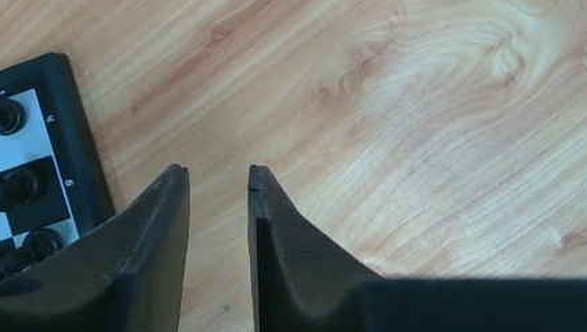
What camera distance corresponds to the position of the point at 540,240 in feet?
0.90

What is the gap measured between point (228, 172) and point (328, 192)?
48mm

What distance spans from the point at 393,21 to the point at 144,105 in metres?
0.12

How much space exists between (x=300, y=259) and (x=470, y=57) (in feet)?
0.68

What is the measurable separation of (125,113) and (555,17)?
20.4 centimetres

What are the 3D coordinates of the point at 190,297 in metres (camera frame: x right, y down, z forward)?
(-0.051, 0.063, 0.288)

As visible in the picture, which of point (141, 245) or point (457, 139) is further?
point (457, 139)

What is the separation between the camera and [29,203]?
267 mm

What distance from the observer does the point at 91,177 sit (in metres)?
0.27

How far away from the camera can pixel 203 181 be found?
11.11 inches

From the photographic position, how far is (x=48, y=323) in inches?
1.76

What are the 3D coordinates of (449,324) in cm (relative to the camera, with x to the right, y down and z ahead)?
(0.8, 0.8, 3.4)

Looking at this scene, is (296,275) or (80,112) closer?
(296,275)

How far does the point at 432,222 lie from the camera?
0.28 metres

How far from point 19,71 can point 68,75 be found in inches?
0.90

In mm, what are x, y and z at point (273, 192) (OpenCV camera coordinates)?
(-4, 5, 122)

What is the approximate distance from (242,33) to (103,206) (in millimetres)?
105

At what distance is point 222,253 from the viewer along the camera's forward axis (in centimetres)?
28.5

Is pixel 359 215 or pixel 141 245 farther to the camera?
pixel 359 215

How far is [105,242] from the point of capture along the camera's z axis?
0.09 m

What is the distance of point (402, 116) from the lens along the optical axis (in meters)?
0.27
